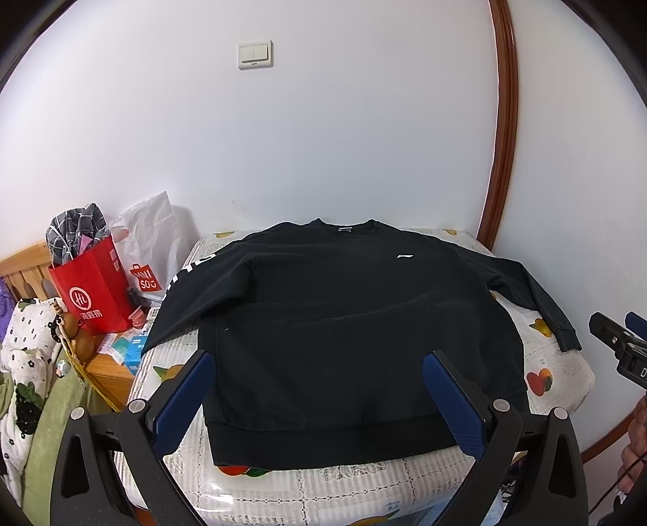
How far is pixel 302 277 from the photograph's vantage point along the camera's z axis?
50.3 cm

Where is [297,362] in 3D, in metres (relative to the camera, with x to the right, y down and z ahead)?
(-0.032, 0.114, 0.334)

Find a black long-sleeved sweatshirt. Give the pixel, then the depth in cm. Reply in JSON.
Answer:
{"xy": [344, 323], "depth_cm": 38.7}

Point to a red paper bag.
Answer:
(95,291)

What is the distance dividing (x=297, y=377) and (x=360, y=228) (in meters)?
0.497

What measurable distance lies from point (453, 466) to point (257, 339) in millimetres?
334

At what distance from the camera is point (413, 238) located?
26.37 inches

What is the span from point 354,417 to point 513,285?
1.730 ft

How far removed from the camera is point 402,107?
0.552 meters

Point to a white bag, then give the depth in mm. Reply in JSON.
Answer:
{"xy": [149, 242], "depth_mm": 548}

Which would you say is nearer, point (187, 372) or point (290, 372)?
point (187, 372)

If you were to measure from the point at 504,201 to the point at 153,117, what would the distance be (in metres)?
1.155

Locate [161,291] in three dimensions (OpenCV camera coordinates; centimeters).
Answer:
(-46.2, 3.1, 62.0)

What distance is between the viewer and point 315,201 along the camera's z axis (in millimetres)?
692

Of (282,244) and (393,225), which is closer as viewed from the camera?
(282,244)

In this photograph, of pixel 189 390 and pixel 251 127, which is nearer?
pixel 189 390

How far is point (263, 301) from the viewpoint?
0.444 meters

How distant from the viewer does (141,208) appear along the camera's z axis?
0.506 m

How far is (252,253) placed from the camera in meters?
0.545

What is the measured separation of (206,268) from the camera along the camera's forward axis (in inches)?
20.54
